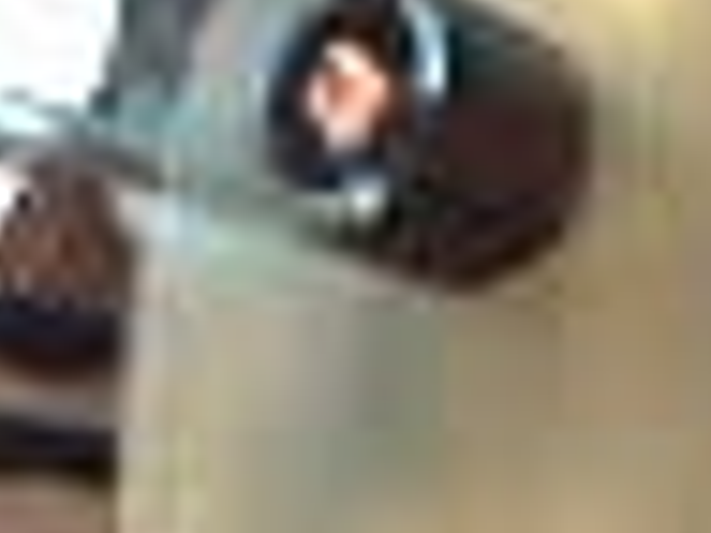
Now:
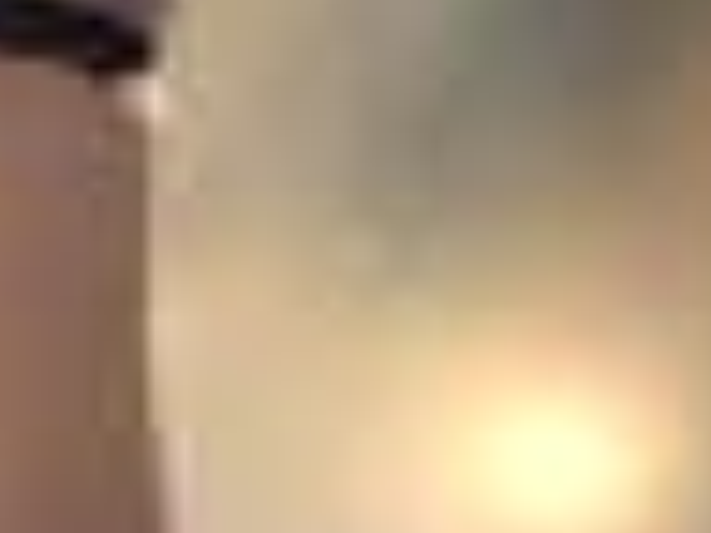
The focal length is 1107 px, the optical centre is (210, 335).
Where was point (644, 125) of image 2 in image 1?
[479, 487]
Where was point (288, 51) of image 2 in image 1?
[216, 470]
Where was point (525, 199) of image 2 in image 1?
out of view
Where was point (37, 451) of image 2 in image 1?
out of view
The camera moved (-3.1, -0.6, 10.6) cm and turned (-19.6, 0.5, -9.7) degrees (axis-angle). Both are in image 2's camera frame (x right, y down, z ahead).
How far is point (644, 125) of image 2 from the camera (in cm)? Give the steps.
Same point in image 1: (479, 487)
Lens distortion: too large to triangulate
Depth ≈ 33.7 cm
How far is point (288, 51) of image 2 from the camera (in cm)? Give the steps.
Same point in image 1: (216, 470)
Lens distortion: small
Corrected for the turn = (216, 470) rotated by (19.6, -0.5, 9.7) degrees = (216, 87)
Shift in x = 216 − 288 = -72 px
Pixels from centre = 216 − 210 = 6 px
Depth = (focal length × move right − pixels from centre × move ahead) / shift = (1107 × (-3.1) − 6 × 10.6) / (-72) = (-3431.7 − 63.6) / (-72) = -3495.3 / (-72) = 48.5 cm
